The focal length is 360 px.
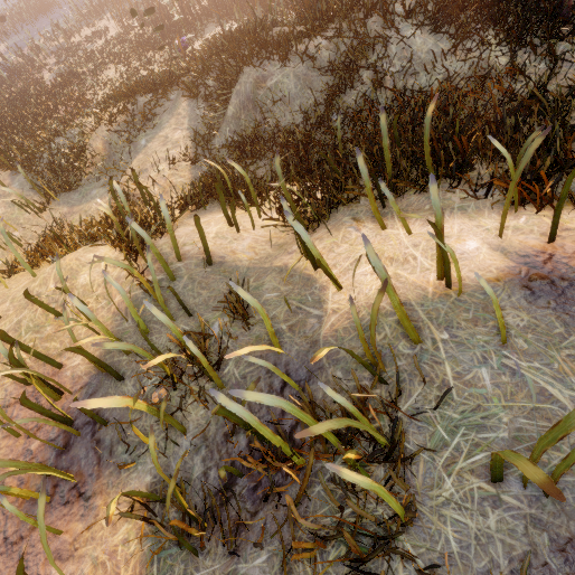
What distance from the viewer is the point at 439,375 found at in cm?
261

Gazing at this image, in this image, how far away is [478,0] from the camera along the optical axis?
5.87 meters

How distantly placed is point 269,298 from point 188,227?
2374mm

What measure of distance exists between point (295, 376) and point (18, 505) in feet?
9.03

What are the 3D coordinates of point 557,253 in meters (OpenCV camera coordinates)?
(2.10, -0.28, 2.99)

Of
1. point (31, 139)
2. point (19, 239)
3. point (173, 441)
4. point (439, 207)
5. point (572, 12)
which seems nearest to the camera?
point (439, 207)

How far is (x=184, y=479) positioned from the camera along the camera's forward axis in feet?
9.48

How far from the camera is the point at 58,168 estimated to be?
884 centimetres

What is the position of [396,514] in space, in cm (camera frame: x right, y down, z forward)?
(58, 122, 208)

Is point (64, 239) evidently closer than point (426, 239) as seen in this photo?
No

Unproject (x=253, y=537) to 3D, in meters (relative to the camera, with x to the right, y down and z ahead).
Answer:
(-0.24, 1.65, 2.48)

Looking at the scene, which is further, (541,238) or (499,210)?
(499,210)

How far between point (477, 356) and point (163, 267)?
11.3 ft

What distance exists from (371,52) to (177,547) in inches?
297

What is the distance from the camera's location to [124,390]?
356cm

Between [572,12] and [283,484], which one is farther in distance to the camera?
[572,12]

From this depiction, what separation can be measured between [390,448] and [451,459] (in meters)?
0.37

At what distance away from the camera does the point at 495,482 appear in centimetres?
211

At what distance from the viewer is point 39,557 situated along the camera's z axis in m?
2.81

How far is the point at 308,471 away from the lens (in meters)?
2.31

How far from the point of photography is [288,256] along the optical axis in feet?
14.7

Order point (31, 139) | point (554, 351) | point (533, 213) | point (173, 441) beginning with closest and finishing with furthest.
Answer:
point (554, 351) < point (173, 441) < point (533, 213) < point (31, 139)

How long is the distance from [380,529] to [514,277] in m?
2.04
